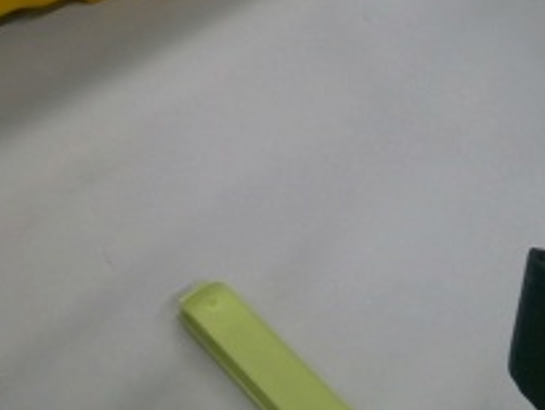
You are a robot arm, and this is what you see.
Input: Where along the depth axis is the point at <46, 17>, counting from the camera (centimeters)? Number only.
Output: 22.6
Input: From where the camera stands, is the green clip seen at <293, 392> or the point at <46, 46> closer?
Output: green clip seen at <293, 392>
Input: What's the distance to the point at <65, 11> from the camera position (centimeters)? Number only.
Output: 23.0
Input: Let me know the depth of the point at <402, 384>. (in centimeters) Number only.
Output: 15.4
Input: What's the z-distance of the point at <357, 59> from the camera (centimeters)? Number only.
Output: 24.4
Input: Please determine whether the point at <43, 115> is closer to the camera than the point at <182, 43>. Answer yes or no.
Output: Yes.
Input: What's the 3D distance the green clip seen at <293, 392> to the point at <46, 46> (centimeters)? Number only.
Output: 16.0
